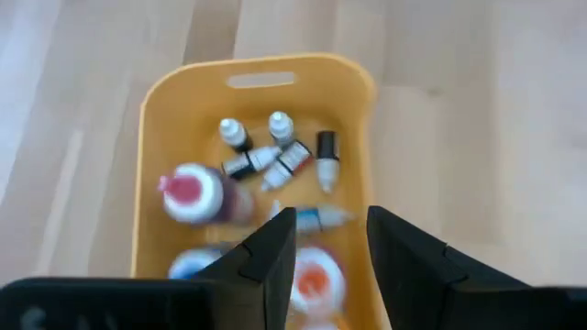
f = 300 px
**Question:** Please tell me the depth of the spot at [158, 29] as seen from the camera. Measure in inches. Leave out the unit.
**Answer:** 11.0

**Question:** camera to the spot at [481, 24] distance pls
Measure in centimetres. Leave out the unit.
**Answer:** 26.0

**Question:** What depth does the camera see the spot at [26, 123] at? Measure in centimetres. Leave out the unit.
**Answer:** 26.4

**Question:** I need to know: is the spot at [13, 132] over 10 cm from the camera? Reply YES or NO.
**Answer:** YES

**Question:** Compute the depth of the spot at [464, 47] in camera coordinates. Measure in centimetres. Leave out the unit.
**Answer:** 25.6

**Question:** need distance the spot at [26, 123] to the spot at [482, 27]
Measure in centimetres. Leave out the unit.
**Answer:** 41.6

